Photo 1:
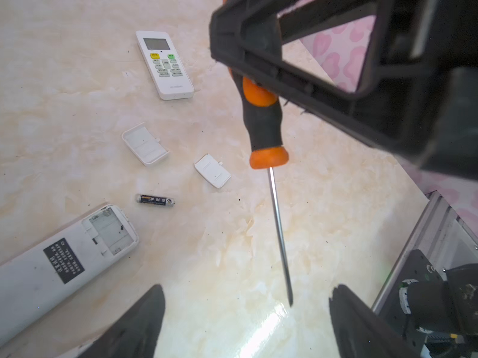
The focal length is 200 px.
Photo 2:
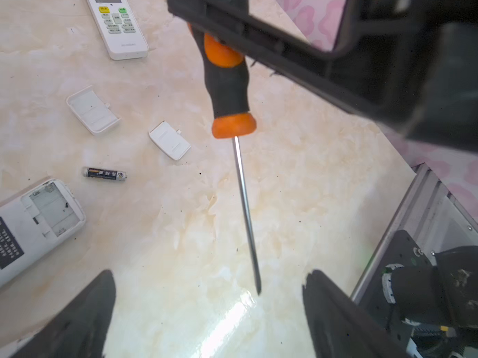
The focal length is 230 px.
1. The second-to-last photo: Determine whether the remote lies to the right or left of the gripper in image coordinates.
Left
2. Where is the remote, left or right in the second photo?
Left
